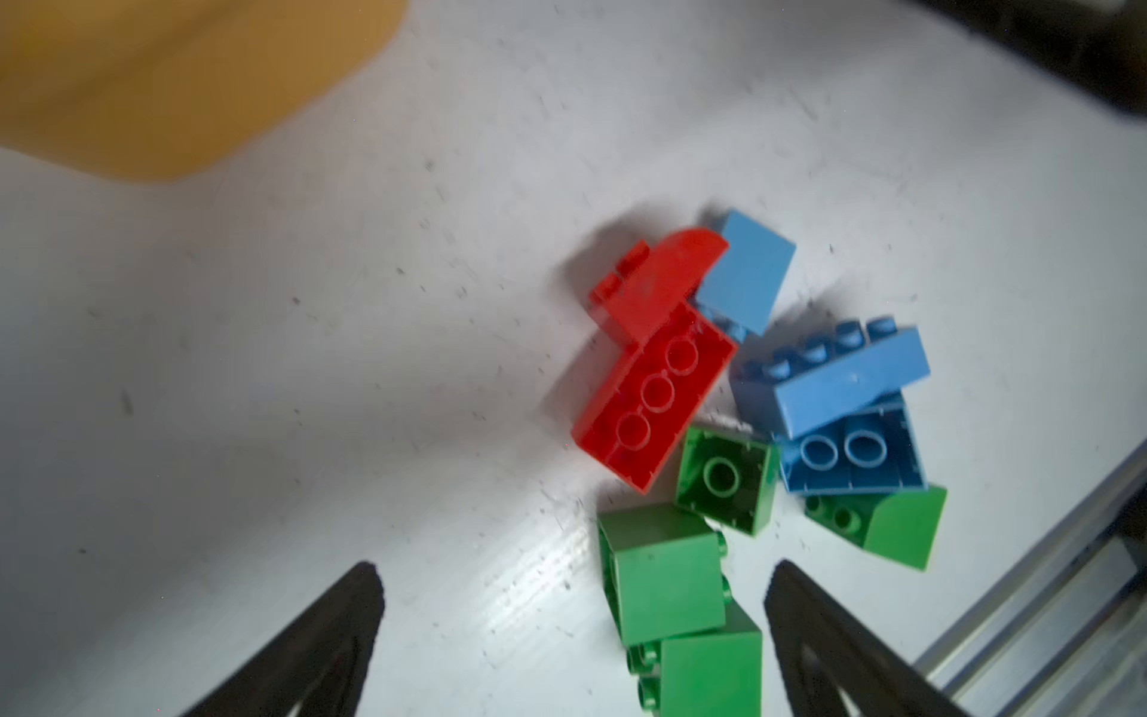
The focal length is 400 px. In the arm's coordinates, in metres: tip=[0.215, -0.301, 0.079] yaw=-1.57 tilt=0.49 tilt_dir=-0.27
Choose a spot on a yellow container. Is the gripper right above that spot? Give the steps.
Yellow container: pixel (169, 110)
Going straight down, the gripper lands at: (542, 484)
Error right in the image ~ -0.134 m
Error up in the image ~ 0.132 m
Image right, in the arm's axes = (cos(yaw), sin(yaw)) = (cos(-1.57), sin(-1.57)) = (0.001, -1.000)
Image up, in the arm's axes = (-sin(yaw), cos(yaw)) = (1.000, 0.001)
Move = error right * image right + error up * image up = -0.134 * (0.001, -1.000) + 0.132 * (1.000, 0.001) = (0.132, 0.134) m
Target = tip + move = (0.215, -0.301) + (0.132, 0.134) = (0.347, -0.167) m
Distance to move = sqrt(0.132**2 + 0.134**2) = 0.188 m
Lined up (within 0.02 m)? 0.188 >= 0.02, so no
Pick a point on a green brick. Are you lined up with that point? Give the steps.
Green brick: pixel (666, 586)
Going straight down, the gripper lands at: (542, 484)
Error right in the image ~ 0.040 m
Error up in the image ~ -0.026 m
Image right, in the arm's axes = (cos(yaw), sin(yaw)) = (cos(-1.57), sin(-1.57)) = (0.001, -1.000)
Image up, in the arm's axes = (-sin(yaw), cos(yaw)) = (1.000, 0.001)
Move = error right * image right + error up * image up = 0.040 * (0.001, -1.000) + (-0.026) * (1.000, 0.001) = (-0.026, -0.040) m
Target = tip + move = (0.215, -0.301) + (-0.026, -0.040) = (0.189, -0.341) m
Distance to move = sqrt((-0.026)**2 + (-0.040)**2) = 0.048 m
Lined up (within 0.02 m)? 0.048 >= 0.02, so no
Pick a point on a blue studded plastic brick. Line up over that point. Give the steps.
Blue studded plastic brick: pixel (818, 382)
Going straight down, the gripper lands at: (542, 484)
Error right in the image ~ 0.099 m
Error up in the image ~ 0.039 m
Image right, in the arm's axes = (cos(yaw), sin(yaw)) = (cos(-1.57), sin(-1.57)) = (0.001, -1.000)
Image up, in the arm's axes = (-sin(yaw), cos(yaw)) = (1.000, 0.001)
Move = error right * image right + error up * image up = 0.099 * (0.001, -1.000) + 0.039 * (1.000, 0.001) = (0.039, -0.099) m
Target = tip + move = (0.215, -0.301) + (0.039, -0.099) = (0.254, -0.400) m
Distance to move = sqrt(0.039**2 + (-0.099)**2) = 0.106 m
Already lined up (within 0.02 m)? 0.106 >= 0.02, so no
